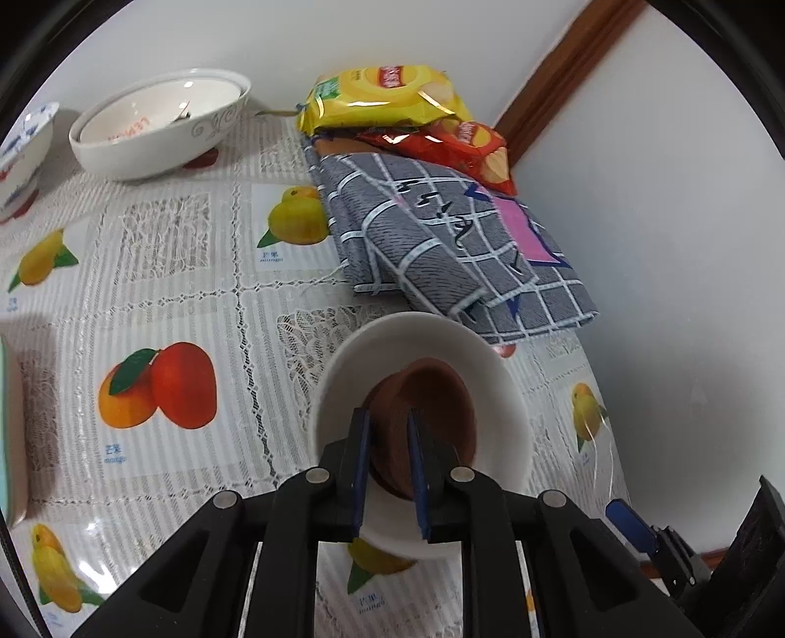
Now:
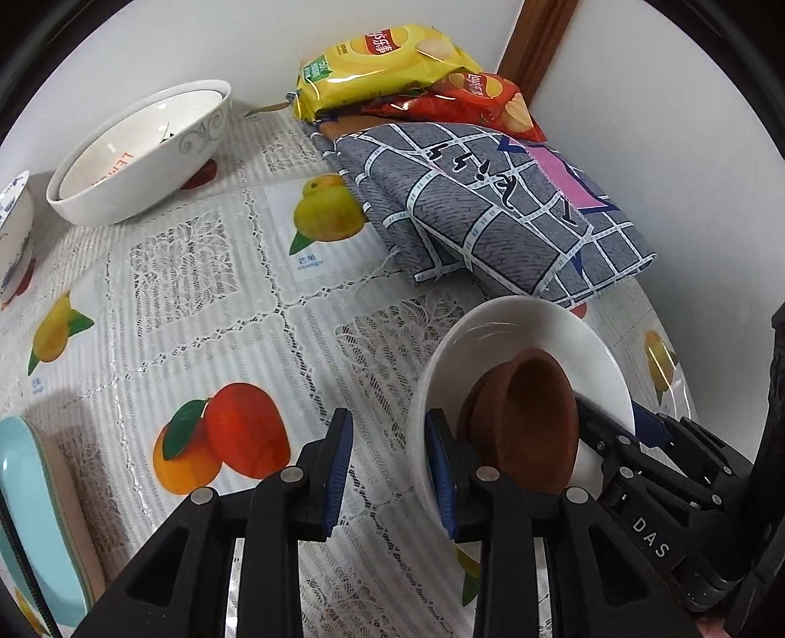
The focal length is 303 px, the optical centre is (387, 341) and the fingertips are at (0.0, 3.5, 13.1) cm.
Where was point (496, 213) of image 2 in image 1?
[433, 244]
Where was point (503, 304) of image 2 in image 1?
[414, 317]
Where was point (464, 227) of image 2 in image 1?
[402, 251]
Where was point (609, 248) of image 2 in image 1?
[550, 299]
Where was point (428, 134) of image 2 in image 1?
[404, 169]
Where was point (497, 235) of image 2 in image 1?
[428, 262]
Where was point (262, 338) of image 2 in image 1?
[216, 311]
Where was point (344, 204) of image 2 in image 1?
[314, 215]
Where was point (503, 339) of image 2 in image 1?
[409, 348]
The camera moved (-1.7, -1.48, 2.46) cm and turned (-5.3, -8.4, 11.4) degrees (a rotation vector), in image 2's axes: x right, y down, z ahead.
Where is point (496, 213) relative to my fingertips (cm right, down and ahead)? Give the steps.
In image 1: (433, 244)
Lens distortion: too large to triangulate
Estimated depth: about 13.8 cm
Right of the camera: about 5.6 cm
Down from the camera: about -6.6 cm
Offset = (right, down, depth) - fingertips = (5.6, -6.6, 13.8) - (0.0, 3.5, 13.1) = (5.6, -10.1, 0.7) cm
If I closed now, would that point be between the fingertips? no
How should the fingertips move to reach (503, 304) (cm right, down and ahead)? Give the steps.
In image 1: (414, 317)
Lens distortion: too large to triangulate
Estimated depth: about 12.4 cm
Right of the camera: about 5.0 cm
Down from the camera: about -1.6 cm
Offset = (right, down, depth) - fingertips = (5.0, -1.6, 12.4) - (0.0, 3.5, 13.1) = (5.0, -5.1, -0.7) cm
If I closed now, would that point be between the fingertips? no
